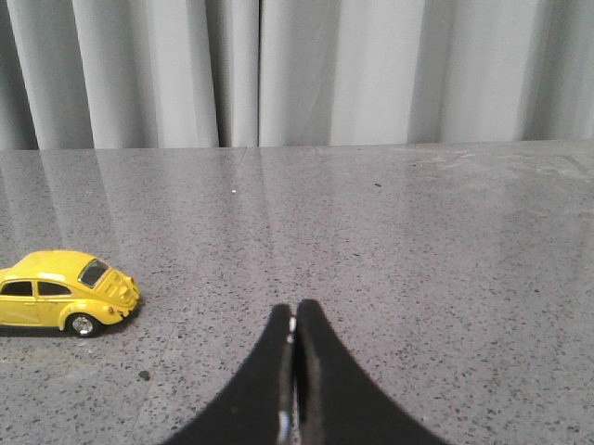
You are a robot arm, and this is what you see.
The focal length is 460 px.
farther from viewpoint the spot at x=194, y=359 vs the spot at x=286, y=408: The spot at x=194, y=359.
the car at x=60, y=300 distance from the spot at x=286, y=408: 0.239m.
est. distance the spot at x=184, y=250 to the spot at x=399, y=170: 0.305m.
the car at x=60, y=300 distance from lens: 0.266m.
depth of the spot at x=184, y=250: 0.374m.
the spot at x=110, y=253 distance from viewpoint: 0.372m.
